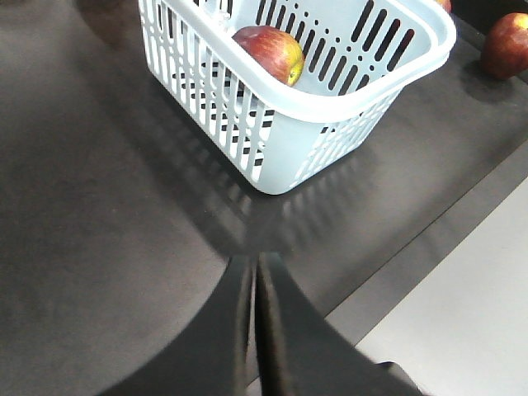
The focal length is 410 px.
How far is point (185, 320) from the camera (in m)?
0.31
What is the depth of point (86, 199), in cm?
35.7
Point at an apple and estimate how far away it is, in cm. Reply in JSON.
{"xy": [272, 47], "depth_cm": 41.1}
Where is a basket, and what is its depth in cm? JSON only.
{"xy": [356, 43], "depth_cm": 41.7}
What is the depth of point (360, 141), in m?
0.43
